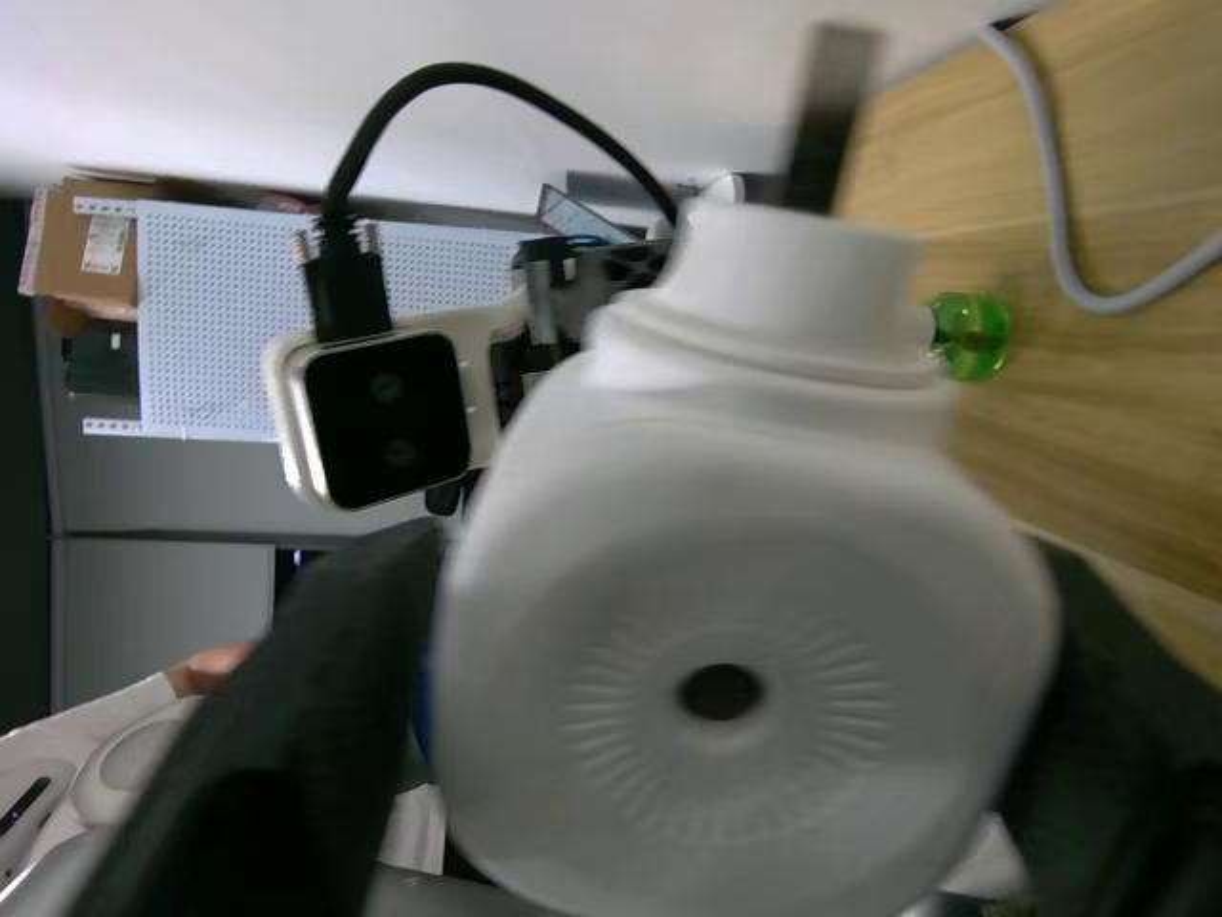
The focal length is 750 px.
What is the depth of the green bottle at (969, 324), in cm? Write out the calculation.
Actual size ≈ 4.3 cm
Edge pixels: (969, 295), (969, 379)
Apparent size = 379 - 295 = 84 px
Distance from the camera = focal length × actual size / apparent size = 750 × 4.3 / 84 = 38.4 cm
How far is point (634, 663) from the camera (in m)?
0.074
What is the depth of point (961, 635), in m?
0.069
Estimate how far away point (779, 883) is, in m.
0.079
